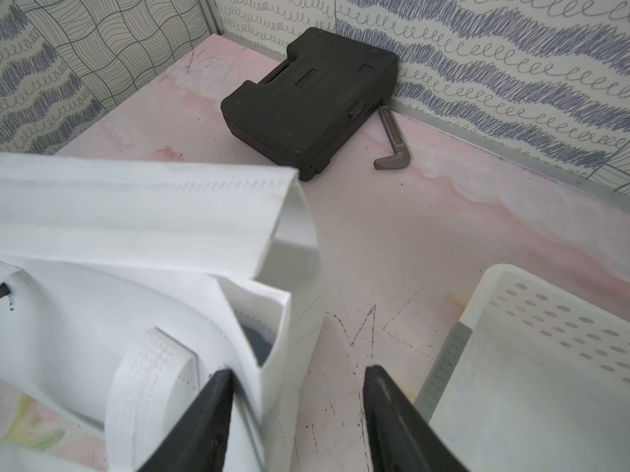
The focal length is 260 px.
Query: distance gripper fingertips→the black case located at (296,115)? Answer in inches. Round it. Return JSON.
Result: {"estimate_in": 14}
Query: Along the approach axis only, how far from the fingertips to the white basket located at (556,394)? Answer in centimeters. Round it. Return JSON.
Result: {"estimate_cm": 9}
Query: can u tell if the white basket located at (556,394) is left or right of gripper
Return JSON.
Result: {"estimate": "right"}
